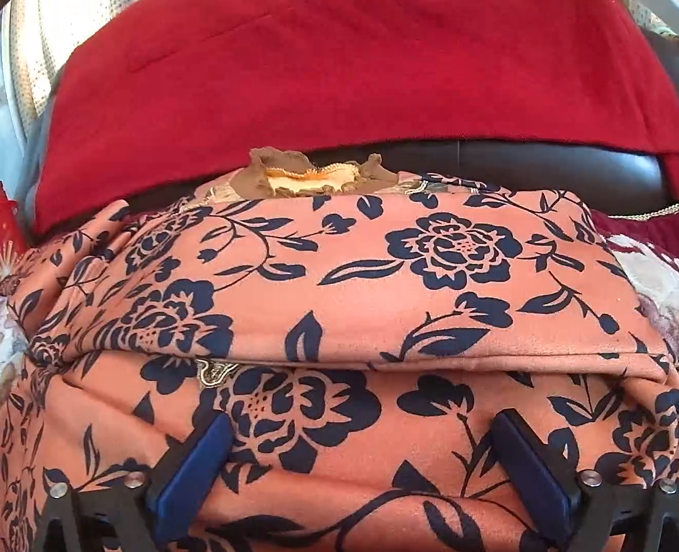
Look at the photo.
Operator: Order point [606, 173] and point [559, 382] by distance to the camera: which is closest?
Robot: Point [559, 382]
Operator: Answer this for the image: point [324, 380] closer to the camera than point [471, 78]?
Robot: Yep
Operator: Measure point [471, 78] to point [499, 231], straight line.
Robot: 233 mm
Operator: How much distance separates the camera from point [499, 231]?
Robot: 154 mm
